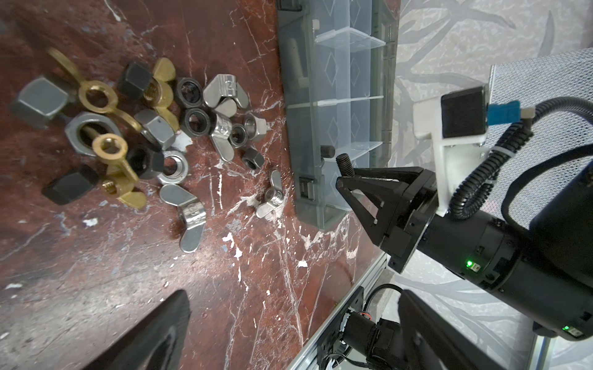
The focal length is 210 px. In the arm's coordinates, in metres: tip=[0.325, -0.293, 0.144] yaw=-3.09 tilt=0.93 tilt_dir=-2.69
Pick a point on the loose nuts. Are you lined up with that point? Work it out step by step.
Loose nuts: at (153, 128)
Going straight down, the gripper lands at: (182, 237)
Offset right in the image ≈ -0.016 m
Offset up in the image ≈ 0.078 m
Image right, in the arm's axes = (cos(yaw), sin(yaw)) = (cos(-3.09), sin(-3.09)) = (-0.999, -0.052)
Image up, in the arm's axes = (-sin(yaw), cos(yaw)) = (0.052, -0.999)
Move = offset right × image right + offset up × image up = -0.016 × (-0.999, -0.052) + 0.078 × (0.052, -0.999) = (0.020, -0.077) m
New position = tip + move = (0.325, -0.293) + (0.020, -0.077) = (0.345, -0.370) m
Distance to move = √(0.020² + (-0.077)²) = 0.080 m
Lined up (within 0.02 m)? 0.080 ≥ 0.02, so no
